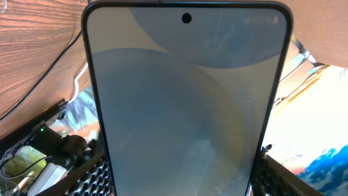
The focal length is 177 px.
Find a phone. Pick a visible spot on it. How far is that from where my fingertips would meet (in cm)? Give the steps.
Where the fingertips would meet: pixel (172, 160), depth ≈ 9.5 cm
Phone: pixel (187, 104), depth ≈ 7.6 cm
Ahead = object depth - fingertip depth = 7.6 - 9.5 = -1.9 cm
Right of the fingertips ≈ 0.7 cm
Down from the fingertips ≈ -3.1 cm
Straight-line distance = √(ahead² + right² + down²) = √((-1.9)² + 0.7² + (-3.1)²) = 3.7 cm
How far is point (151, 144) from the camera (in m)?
0.084
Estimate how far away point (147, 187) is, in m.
0.096
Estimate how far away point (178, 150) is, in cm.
8.5
